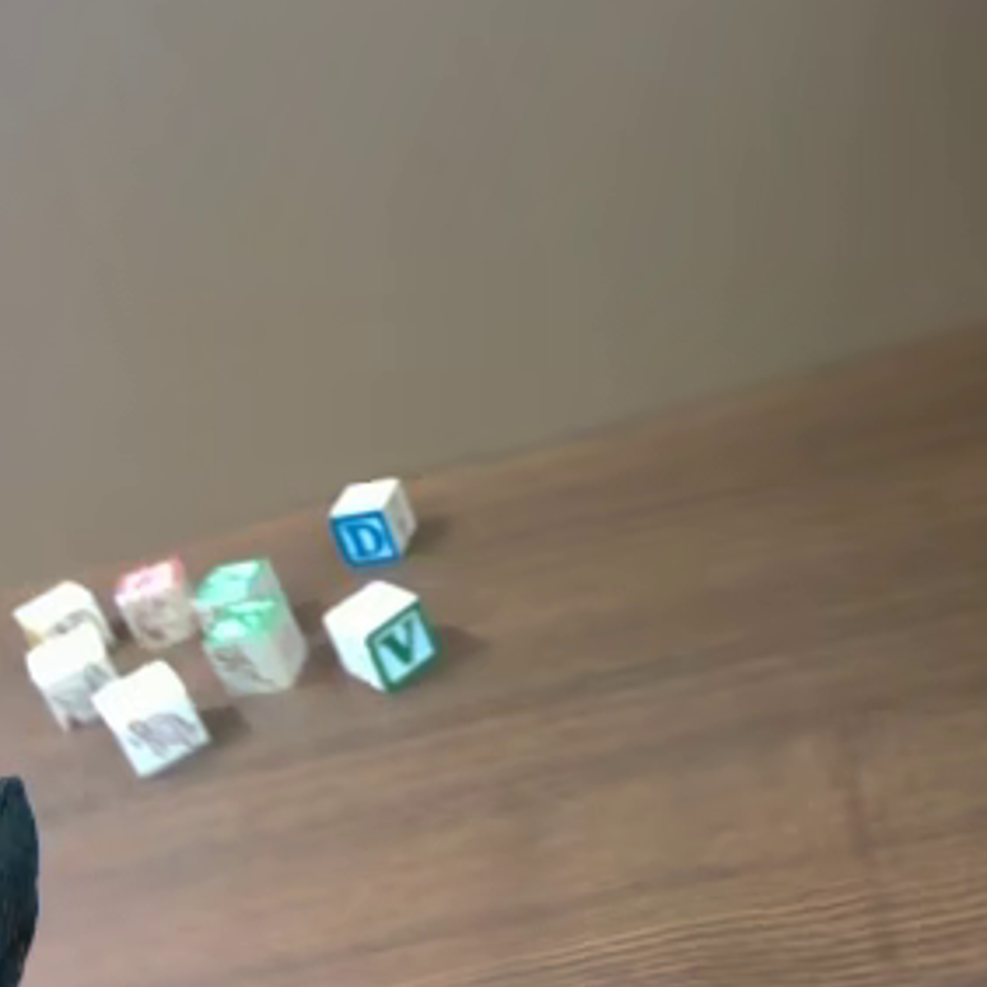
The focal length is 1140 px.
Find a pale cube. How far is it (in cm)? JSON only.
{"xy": [148, 708], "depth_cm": 44.1}
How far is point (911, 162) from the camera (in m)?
0.580
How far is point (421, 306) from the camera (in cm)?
59.7
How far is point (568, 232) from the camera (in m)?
0.584
